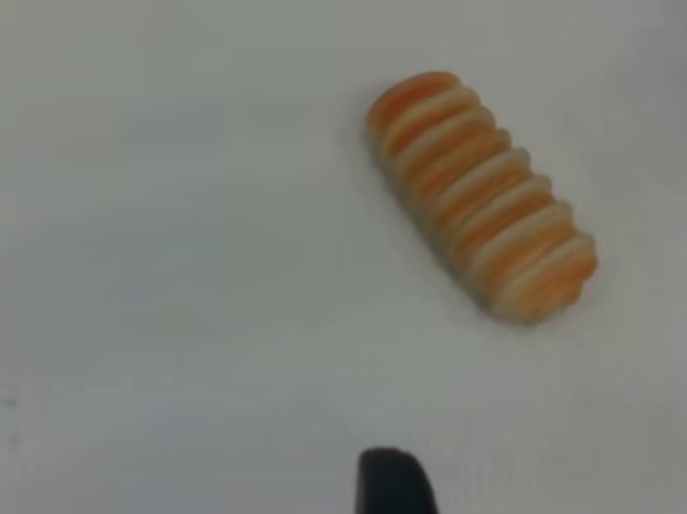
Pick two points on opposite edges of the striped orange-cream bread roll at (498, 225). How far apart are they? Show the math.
True size ≈ 14.6 cm
Opposite edges: (391, 89), (563, 308)
Size in pixels = √((563 − 391)² + (308 − 89)²) = 278 px
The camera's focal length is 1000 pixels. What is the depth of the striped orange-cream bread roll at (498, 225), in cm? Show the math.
Distance = focal length × true size / size in pixels = 1000 × 14.6 / 278 = 52.5 cm
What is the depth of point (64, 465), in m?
0.487
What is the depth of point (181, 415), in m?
0.496
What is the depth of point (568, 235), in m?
0.491
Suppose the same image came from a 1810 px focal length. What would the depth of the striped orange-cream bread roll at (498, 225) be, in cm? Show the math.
Distance = focal length × true size / size in pixels = 1810 × 14.6 / 278 = 95.1 cm
